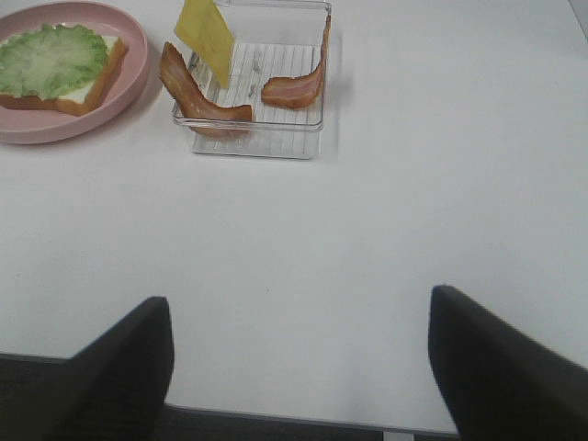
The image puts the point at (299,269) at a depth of 36.6 centimetres.
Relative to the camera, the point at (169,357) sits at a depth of 11.2 centimetres.
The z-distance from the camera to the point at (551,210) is 39.6 centimetres.
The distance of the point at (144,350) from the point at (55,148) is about 40.5 centimetres.
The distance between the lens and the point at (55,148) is 44.1 centimetres.
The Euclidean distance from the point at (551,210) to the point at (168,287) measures 32.5 centimetres.
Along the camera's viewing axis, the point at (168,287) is 35.9 centimetres out.
